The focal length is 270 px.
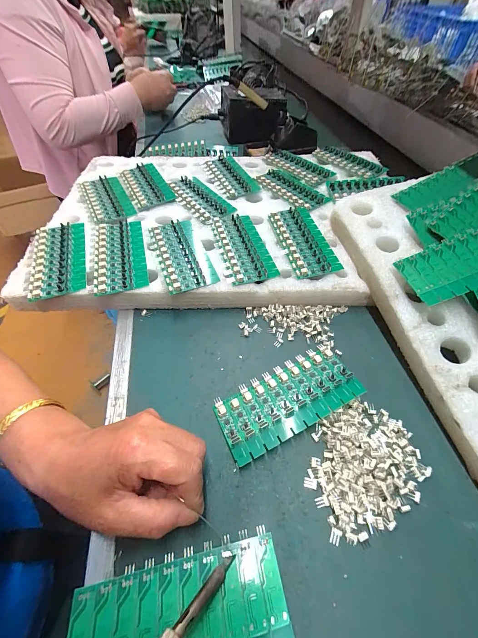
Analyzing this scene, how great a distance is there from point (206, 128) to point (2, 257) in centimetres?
174.9

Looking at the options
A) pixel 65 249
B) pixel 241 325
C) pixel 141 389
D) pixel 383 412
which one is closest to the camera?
pixel 383 412

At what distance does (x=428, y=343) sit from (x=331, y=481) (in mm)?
160

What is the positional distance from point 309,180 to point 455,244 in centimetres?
27.7

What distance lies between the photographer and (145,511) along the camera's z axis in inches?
7.57

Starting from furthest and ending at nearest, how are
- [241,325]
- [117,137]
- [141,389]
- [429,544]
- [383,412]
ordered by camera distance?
[117,137]
[241,325]
[141,389]
[383,412]
[429,544]

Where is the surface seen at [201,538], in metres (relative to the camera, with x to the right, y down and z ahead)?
(-0.028, 0.169, 0.219)

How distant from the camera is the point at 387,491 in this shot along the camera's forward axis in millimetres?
224

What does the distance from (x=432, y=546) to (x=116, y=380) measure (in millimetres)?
315

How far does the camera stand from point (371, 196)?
0.370 metres

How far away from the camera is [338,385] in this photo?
0.271 metres

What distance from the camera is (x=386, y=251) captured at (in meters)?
0.318

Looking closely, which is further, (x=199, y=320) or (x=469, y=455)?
(x=199, y=320)

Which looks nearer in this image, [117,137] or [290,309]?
[290,309]

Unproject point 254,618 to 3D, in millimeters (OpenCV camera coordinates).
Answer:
(11, 195, 185)

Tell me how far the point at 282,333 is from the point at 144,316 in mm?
174

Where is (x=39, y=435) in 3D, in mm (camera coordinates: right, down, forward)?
(-153, 89, 220)

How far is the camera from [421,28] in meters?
1.642

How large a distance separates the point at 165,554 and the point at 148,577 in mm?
15

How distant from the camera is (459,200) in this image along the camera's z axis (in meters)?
0.305

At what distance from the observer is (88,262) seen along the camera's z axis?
35.8cm

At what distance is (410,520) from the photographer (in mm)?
219

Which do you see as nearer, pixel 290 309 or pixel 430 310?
pixel 430 310
